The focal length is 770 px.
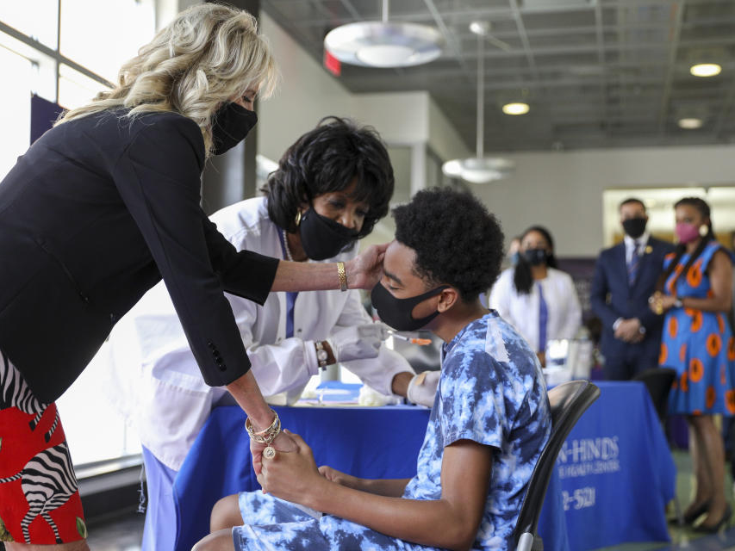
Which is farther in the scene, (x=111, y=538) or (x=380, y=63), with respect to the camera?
(x=380, y=63)

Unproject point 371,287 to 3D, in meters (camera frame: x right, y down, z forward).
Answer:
(0.01, 0.03, 1.75)

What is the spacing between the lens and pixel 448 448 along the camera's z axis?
122cm

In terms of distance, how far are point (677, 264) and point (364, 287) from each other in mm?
3026

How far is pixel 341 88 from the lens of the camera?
9.09 meters

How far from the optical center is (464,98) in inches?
378

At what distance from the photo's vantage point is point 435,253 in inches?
56.4

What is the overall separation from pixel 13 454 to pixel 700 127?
37.4 feet

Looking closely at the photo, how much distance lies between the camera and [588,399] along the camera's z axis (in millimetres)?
1373

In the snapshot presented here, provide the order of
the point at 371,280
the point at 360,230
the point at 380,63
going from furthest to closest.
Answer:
the point at 380,63, the point at 360,230, the point at 371,280

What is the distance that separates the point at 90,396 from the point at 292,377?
2.92 m

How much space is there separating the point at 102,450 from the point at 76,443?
327 millimetres

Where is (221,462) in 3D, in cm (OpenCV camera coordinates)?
(-36, 46, 188)

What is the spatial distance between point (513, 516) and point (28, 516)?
30.5 inches

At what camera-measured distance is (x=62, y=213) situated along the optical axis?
124 cm

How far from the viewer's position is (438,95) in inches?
375

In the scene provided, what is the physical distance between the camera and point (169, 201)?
4.08ft

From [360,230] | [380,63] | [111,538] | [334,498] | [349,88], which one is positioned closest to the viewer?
[334,498]

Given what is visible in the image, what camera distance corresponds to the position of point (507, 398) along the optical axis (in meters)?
1.27

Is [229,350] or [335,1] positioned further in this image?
[335,1]

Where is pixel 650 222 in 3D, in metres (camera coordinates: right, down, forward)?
(5.12, -0.96, 13.99)

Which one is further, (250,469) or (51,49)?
(51,49)

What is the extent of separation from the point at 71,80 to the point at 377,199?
2706 mm
